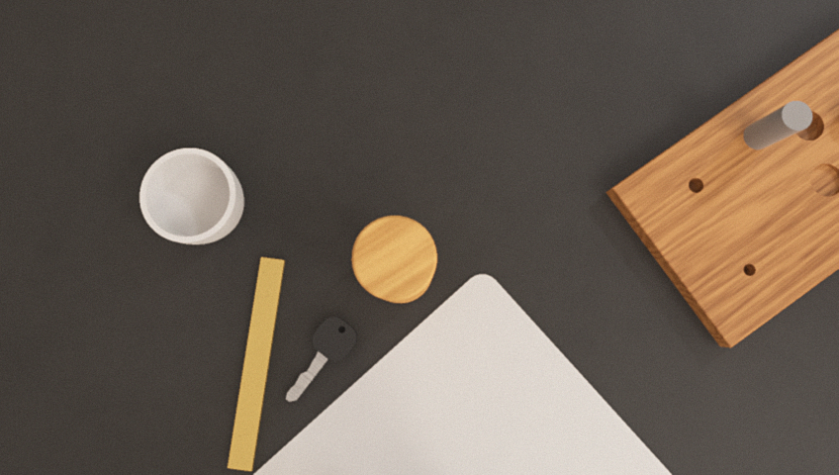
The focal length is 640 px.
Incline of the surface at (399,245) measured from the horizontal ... 0°
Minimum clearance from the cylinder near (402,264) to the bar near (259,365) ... 47mm
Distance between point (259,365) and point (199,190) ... 105mm
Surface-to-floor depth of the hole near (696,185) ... 9mm
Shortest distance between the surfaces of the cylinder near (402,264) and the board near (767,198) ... 108mm
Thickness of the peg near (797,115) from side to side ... 15mm
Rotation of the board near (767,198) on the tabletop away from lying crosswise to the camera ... 35°
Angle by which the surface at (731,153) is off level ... 0°
